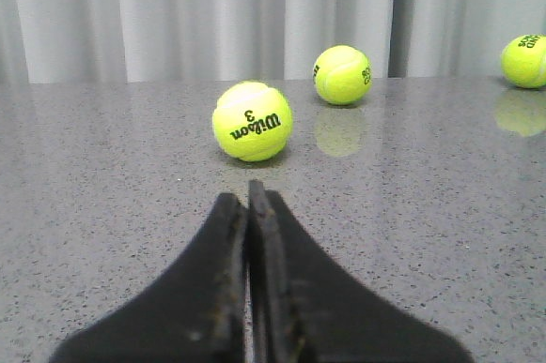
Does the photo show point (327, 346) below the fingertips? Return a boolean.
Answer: True
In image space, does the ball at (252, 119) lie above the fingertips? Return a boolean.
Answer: True
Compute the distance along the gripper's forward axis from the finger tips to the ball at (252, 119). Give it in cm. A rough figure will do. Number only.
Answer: 24
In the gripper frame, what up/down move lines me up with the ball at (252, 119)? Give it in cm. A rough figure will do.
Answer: 5 down
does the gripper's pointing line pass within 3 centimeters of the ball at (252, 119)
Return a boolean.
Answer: False
